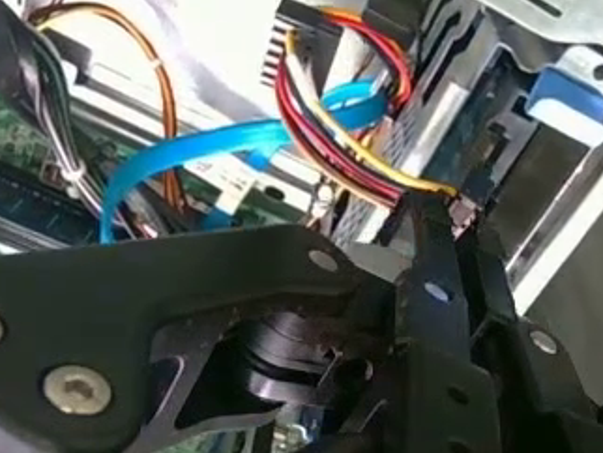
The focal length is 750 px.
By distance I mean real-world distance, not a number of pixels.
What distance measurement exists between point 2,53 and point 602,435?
0.174 meters

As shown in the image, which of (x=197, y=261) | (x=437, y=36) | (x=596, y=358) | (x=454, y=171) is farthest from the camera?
(x=596, y=358)

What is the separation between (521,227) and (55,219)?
0.706 feet

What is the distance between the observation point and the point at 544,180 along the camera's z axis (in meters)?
0.162

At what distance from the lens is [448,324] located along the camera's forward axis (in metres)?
0.112

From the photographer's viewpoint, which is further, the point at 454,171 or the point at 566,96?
the point at 454,171

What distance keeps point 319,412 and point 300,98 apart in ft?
0.258

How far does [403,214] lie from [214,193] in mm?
174

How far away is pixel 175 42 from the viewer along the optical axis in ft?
1.029

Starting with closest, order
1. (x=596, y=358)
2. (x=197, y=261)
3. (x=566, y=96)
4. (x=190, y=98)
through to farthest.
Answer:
(x=197, y=261), (x=566, y=96), (x=596, y=358), (x=190, y=98)

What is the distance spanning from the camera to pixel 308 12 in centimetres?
17.0

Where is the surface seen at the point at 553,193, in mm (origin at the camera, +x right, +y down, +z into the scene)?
(57, -7, 163)

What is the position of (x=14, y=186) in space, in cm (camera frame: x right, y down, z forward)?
(-11.8, -1.6, 32.7)

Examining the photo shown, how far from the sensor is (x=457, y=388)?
89 mm

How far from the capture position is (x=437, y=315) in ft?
0.374

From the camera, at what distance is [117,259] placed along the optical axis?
0.092 meters

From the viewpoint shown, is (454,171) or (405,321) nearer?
(405,321)

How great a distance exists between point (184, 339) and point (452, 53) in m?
0.132

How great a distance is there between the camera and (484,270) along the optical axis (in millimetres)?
140

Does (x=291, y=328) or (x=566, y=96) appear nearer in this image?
(x=291, y=328)

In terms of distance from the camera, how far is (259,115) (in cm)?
32.3

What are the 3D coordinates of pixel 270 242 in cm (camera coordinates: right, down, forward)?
(-0.4, 0.2, 11.0)

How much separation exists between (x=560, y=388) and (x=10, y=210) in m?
0.262
